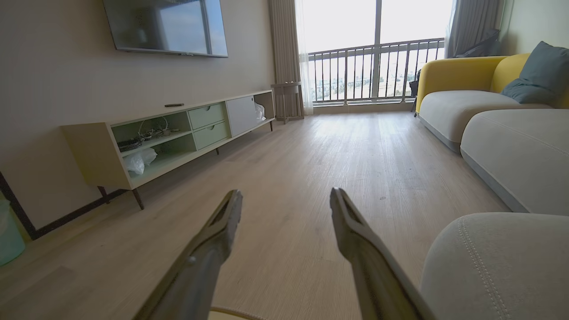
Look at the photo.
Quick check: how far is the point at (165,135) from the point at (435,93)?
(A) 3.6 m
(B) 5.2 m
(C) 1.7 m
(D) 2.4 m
D
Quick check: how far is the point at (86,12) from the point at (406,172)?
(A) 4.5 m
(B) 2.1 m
B
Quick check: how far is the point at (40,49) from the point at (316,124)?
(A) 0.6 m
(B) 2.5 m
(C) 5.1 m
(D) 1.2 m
B
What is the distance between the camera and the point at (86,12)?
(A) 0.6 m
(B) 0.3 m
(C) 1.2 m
C
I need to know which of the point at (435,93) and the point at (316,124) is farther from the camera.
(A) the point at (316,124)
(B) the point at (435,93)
A
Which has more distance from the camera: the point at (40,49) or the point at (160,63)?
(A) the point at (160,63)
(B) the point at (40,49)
A
